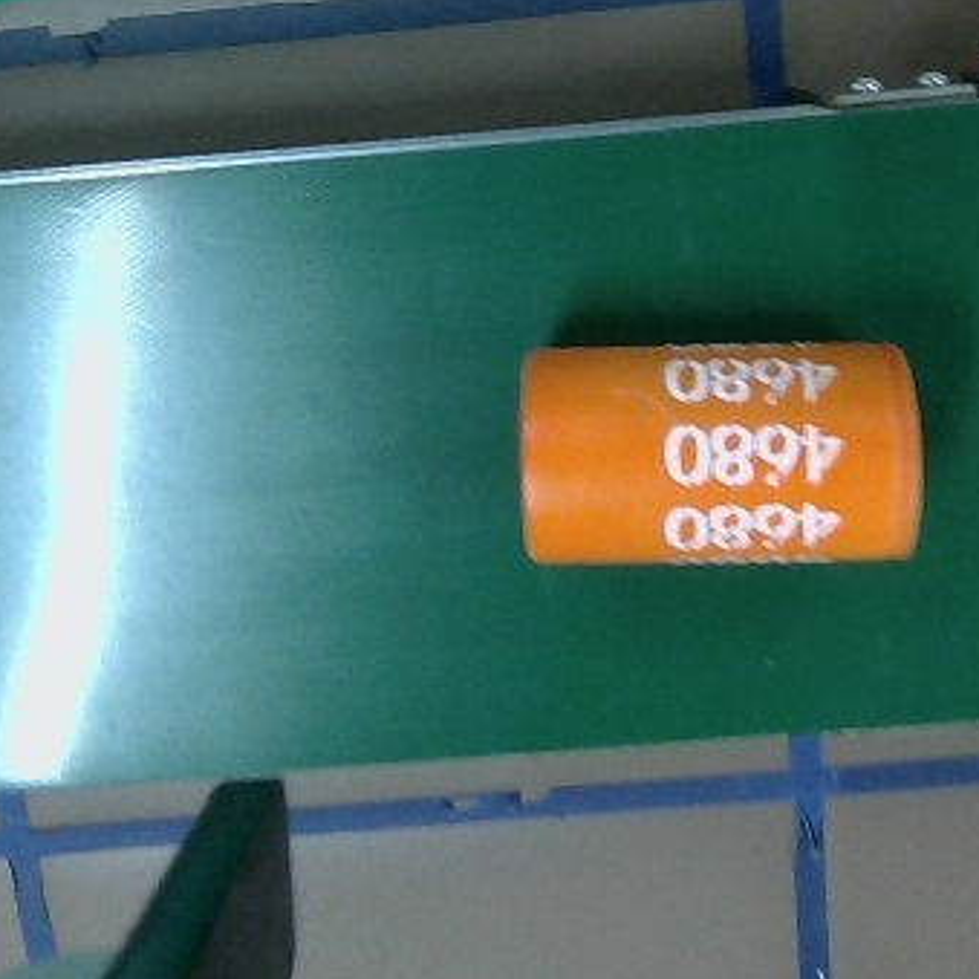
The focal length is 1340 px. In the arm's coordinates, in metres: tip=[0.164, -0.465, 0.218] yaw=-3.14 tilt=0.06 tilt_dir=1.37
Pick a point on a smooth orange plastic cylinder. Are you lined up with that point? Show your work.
Smooth orange plastic cylinder: pixel (662, 454)
Spot straight below the gripper: (655, 503)
Gap right in the picture ≈ 0.001 m
Gap up in the picture ≈ 0.010 m
Picture right, in the arm's axes = (cos(yaw), sin(yaw)) = (cos(-3.14), sin(-3.14)) = (-1.000, -0.002)
Picture up, in the arm's axes = (-sin(yaw), cos(yaw)) = (0.002, -1.000)
Move = gap right * picture right + gap up * picture up = 0.001 * (-1.000, -0.002) + 0.010 * (0.002, -1.000) = (-0.001, -0.010) m
Goal = tip + move = (0.164, -0.465) + (-0.001, -0.010) = (0.163, -0.475) m
Length of the move = sqrt((-0.001)^2 + (-0.010)^2) = 0.010 m
Lined up (within 0.02 m)? 0.010 < 0.02, so yes
